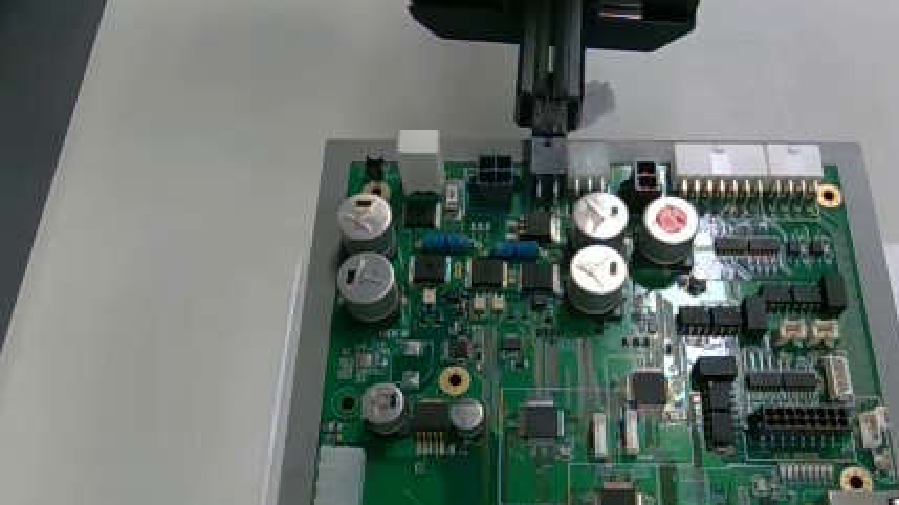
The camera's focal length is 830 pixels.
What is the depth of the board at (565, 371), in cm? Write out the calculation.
True size ≈ 17.0 cm
Edges: (328, 368), (877, 375)
Size in pixels = sqrt((877 - 328)^2 + (375 - 368)^2) = 549 px
Depth = focal length * true size / size in pixels = 830 * 17.0 / 549 = 25.7 cm
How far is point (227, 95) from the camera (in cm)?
50.8
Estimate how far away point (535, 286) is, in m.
0.267
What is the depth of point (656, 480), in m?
0.241
